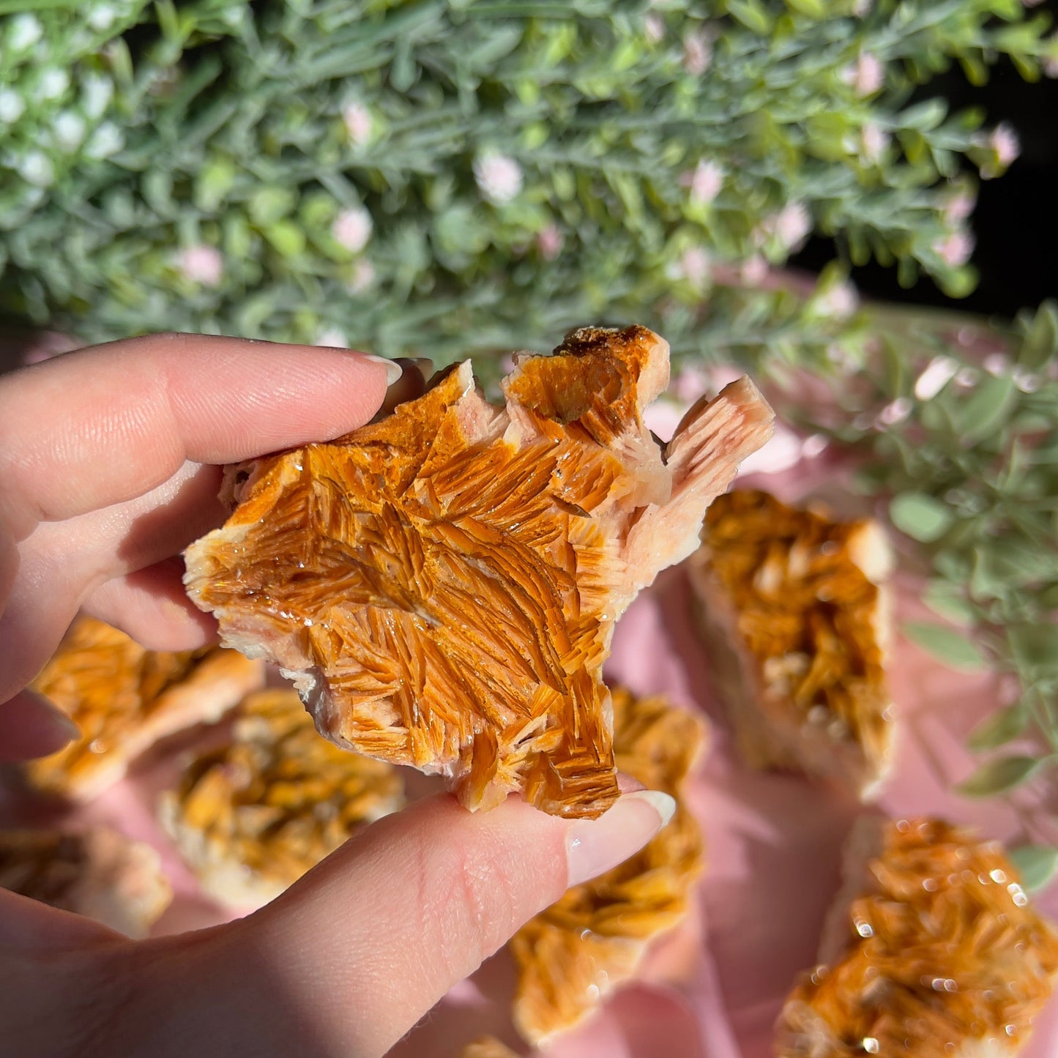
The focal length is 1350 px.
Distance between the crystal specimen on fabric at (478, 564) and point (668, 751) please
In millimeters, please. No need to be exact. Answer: 95 mm
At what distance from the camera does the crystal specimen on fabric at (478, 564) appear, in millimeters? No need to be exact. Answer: 169 mm
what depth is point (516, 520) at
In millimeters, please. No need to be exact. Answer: 171 mm
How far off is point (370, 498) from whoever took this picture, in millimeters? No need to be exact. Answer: 170 mm
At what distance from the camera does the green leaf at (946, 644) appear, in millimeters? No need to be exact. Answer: 250 mm
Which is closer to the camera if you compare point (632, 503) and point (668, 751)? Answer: point (632, 503)
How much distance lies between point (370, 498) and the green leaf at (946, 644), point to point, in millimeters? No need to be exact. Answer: 128 mm
